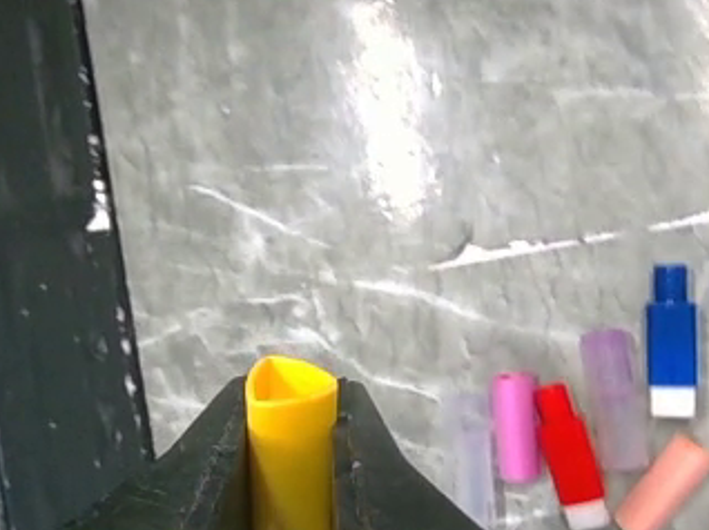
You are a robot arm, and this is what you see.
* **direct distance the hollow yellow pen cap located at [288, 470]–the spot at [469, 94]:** 171 millimeters
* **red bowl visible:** no
